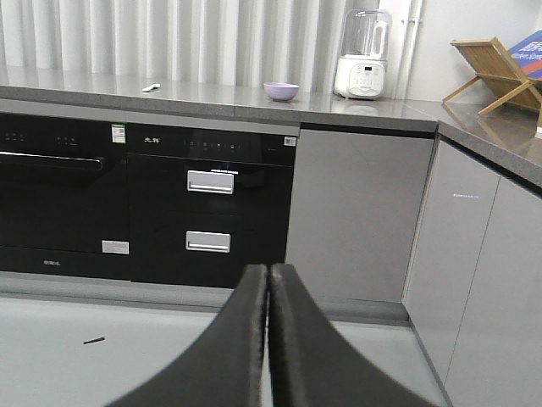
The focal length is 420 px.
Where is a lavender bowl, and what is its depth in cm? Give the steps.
Position in the image: (280, 91)
Opposite edges: (265, 91), (297, 91)
Span in the image = 297 - 265 = 32 px
Physical span ~ 11.8 cm
Distance = focal length * physical span / span in the image = 420 * 11.8 / 32 = 154.9 cm
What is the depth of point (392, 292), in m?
1.642
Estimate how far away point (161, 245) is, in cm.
159.7
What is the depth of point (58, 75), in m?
1.785
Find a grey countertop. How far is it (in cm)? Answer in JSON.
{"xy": [211, 104], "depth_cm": 139.6}
